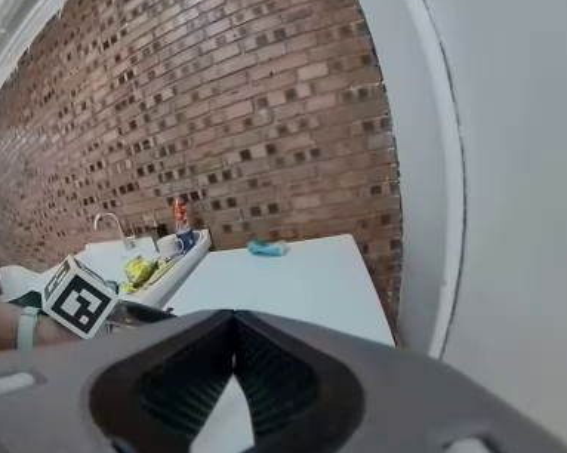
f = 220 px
lens-to-point (319, 221) distance: 94.6 centimeters
less depth (point (145, 206) vs point (425, 242)): point (425, 242)
real distance point (369, 18) to point (319, 221): 78.8 centimeters
point (375, 323) depth: 46.8 centimeters
closer: point (236, 67) or point (135, 231): point (236, 67)
